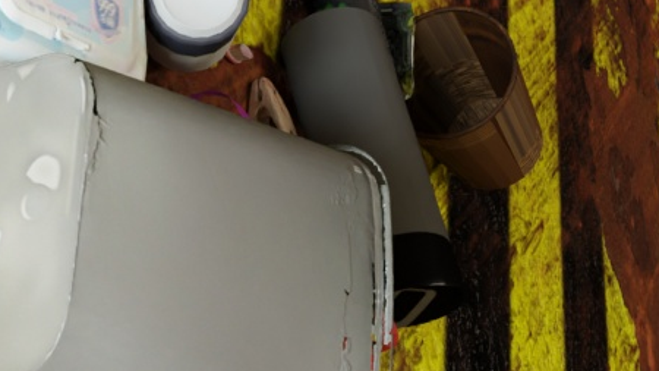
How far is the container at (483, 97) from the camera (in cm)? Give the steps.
Opposite edges: (438, 9), (497, 190)
True span parallel to the image plane ≈ 18.1 cm
Apparent span = √((497 − 438)² + (190 − 9)²) = 190 px
Focal length ≈ 1340 px
Distance from the camera = focal length × true span ÷ apparent span = 1340 × 18.1 ÷ 190 = 127.7 cm
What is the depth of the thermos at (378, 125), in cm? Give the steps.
Opposite edges: (318, 11), (419, 323)
True span parallel to the image plane ≈ 24.7 cm
Apparent span = √((419 − 318)² + (323 − 11)²) = 328 px
Distance from the camera = focal length × true span ÷ apparent span = 1340 × 24.7 ÷ 328 = 100.9 cm
